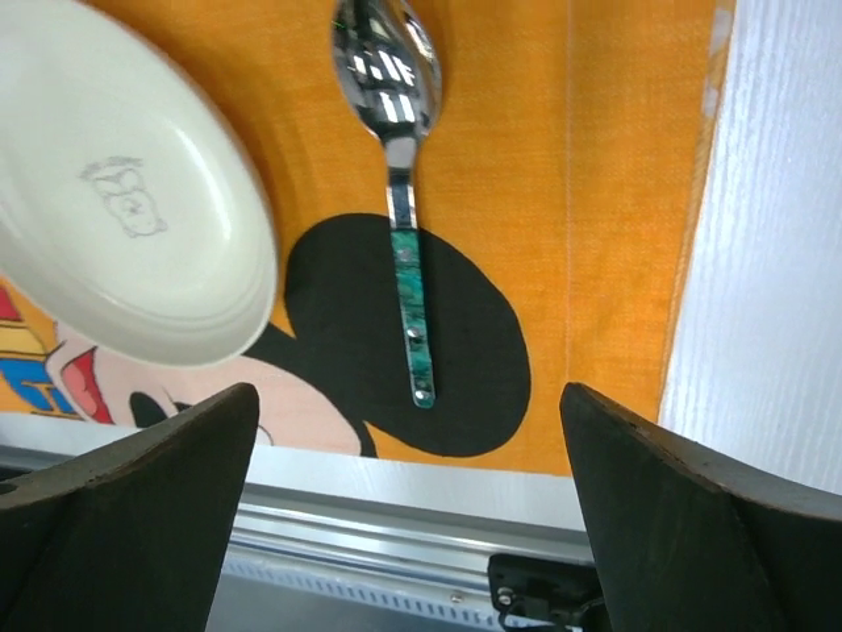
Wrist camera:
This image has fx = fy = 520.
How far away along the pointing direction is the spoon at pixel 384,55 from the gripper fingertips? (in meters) Still 0.104 m.
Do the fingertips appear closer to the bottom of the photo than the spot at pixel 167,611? No.
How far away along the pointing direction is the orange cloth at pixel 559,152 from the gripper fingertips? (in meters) Still 0.102 m.
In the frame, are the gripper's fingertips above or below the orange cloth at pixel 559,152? In the frame, the gripper's fingertips are below the orange cloth at pixel 559,152.
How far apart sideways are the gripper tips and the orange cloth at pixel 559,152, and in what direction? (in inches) 2.3 in to the right, more or less.
